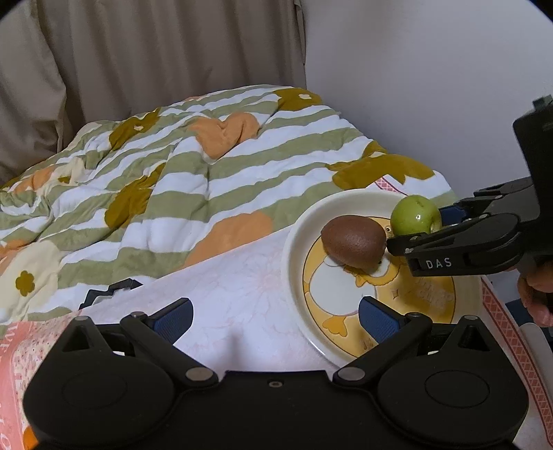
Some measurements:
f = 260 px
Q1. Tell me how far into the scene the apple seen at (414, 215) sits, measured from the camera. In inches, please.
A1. About 8.1 inches

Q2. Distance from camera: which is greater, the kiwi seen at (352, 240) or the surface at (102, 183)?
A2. The surface at (102, 183)

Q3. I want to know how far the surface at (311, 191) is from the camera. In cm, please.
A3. About 50.7 centimetres

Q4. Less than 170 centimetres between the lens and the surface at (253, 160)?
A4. Yep

